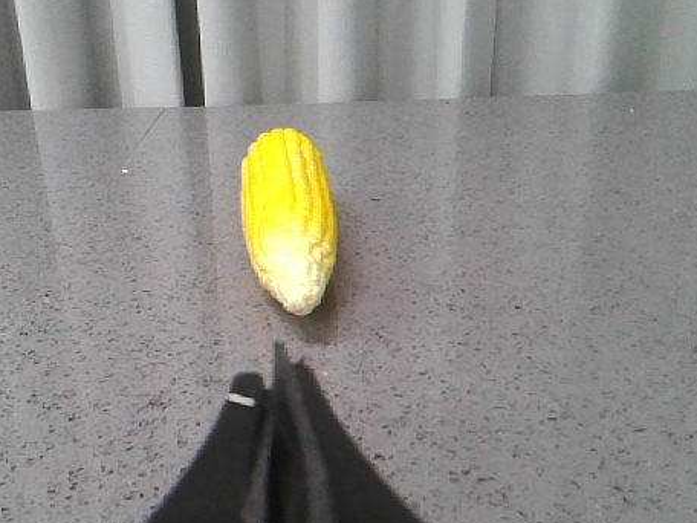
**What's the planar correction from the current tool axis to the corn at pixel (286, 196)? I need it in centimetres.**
It's 1 cm to the right and 5 cm down in the gripper's frame.

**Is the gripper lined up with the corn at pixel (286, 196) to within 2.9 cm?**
No.

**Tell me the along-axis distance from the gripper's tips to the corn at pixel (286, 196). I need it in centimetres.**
I'd say 25 cm.

